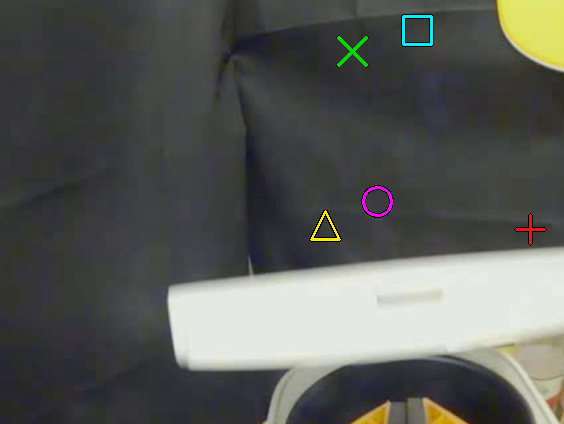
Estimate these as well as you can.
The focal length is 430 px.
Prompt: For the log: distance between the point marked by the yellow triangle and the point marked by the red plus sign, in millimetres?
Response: They're about 441mm apart.

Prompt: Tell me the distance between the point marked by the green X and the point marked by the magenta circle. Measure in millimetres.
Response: Around 350mm.

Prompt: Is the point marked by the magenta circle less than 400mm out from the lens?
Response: nope

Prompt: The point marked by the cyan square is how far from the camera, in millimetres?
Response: Close to 690mm.

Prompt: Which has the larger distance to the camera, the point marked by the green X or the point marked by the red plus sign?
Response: The point marked by the green X is further.

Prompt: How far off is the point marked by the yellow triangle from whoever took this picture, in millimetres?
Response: It's about 939mm away.

